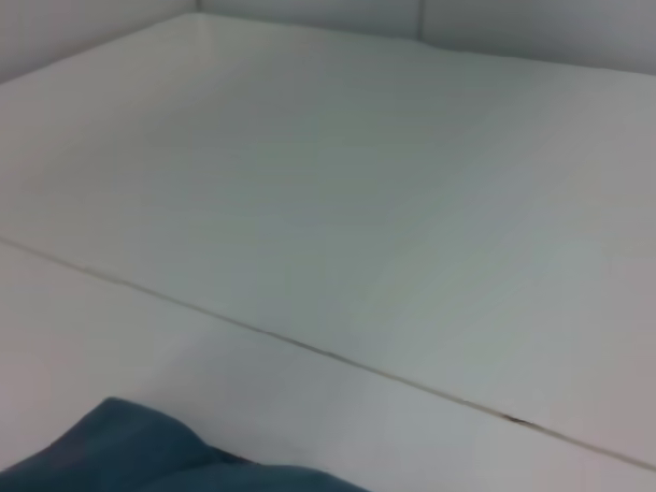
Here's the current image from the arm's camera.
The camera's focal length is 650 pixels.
From the viewpoint of this photo, the point at (626, 192) is 519 mm away.
Looking at the point at (401, 404) and the point at (37, 487), what sits nearer the lens is the point at (37, 487).
The straight-line distance between the point at (401, 404) and the point at (37, 487) is 175 mm.
From the viewpoint, the point at (48, 30) is farther than the point at (390, 125) by approximately 207 mm.
